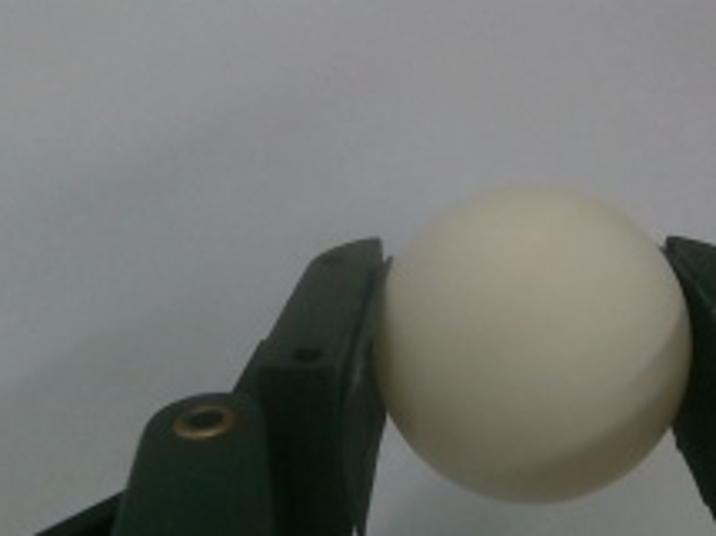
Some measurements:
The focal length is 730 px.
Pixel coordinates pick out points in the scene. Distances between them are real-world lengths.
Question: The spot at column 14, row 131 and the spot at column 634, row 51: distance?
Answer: 198 millimetres

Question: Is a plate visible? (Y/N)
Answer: N

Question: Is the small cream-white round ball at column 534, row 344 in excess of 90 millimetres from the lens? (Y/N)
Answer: N

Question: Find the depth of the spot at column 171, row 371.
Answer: 165 millimetres

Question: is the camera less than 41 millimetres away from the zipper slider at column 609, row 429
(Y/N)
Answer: not in the image

